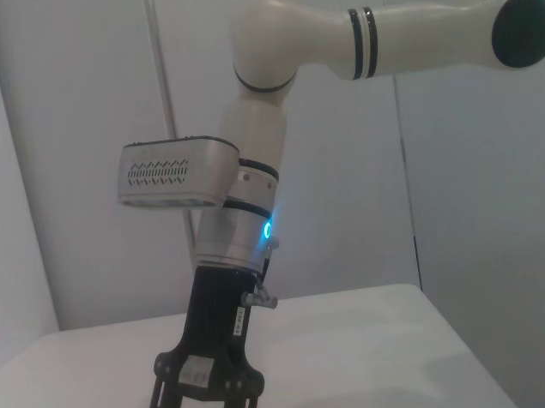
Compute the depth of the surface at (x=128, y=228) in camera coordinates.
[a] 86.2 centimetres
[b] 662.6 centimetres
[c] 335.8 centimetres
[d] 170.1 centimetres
[a] 86.2 centimetres
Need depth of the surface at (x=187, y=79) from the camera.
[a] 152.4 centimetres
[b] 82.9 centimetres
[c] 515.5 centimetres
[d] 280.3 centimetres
[b] 82.9 centimetres
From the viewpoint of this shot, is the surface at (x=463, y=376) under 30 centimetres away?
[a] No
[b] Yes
[a] No
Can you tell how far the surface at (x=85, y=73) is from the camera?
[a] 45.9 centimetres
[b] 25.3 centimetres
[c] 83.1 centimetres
[c] 83.1 centimetres
